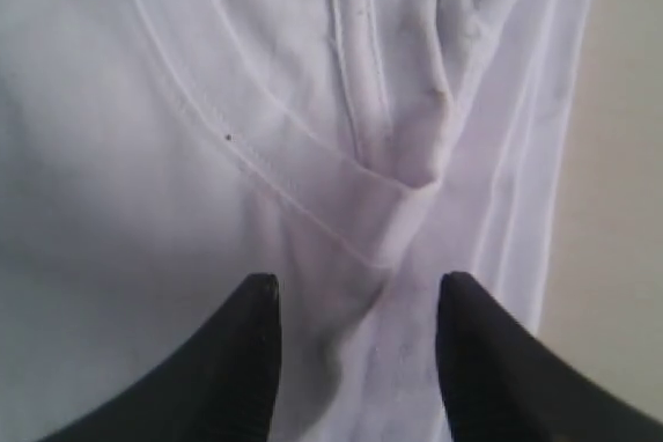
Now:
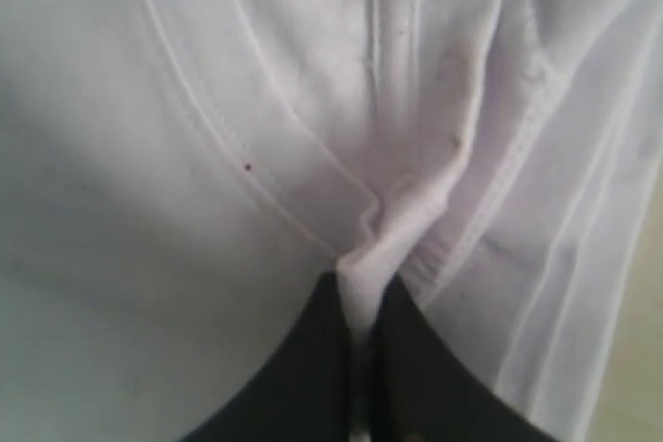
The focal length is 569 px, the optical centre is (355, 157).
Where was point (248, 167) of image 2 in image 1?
[228, 137]
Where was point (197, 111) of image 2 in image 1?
[178, 95]
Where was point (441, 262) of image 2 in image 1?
[403, 204]
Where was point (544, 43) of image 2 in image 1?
[477, 7]
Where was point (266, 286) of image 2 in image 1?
[252, 246]
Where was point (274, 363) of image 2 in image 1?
on the gripper
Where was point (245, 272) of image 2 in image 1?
[232, 235]
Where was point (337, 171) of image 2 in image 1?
[307, 136]
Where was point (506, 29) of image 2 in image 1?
[440, 1]
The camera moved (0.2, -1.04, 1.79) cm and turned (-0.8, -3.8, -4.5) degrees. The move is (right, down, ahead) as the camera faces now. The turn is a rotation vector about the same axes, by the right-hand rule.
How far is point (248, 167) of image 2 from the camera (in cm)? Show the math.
Match in image 1: (228, 137)
Lens distortion: small
Corrected for the turn = (228, 137) rotated by (0.8, 3.8, 4.5) degrees = (269, 121)
Shift in y = 121 - 167 = -46 px
Pixels from centre = 121 - 157 = -36 px
Depth = (focal length × move down - pixels from centre × move ahead) / shift = (569 × (-1.04) - (-36) × 1.79) / (-46) = (-591.76 - (-64.44)) / (-46) = -527.32 / (-46) = 11.5 cm
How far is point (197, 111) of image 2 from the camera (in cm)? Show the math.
Match in image 1: (178, 95)
Lens distortion: small
Corrected for the turn = (178, 95) rotated by (0.8, 3.8, 4.5) degrees = (224, 76)
Shift in y = 76 - 111 = -35 px
Pixels from centre = 76 - 157 = -81 px
Depth = (focal length × move down - pixels from centre × move ahead) / shift = (569 × (-1.04) - (-81) × 1.79) / (-35) = (-591.76 - (-144.99)) / (-35) = -446.77 / (-35) = 12.8 cm
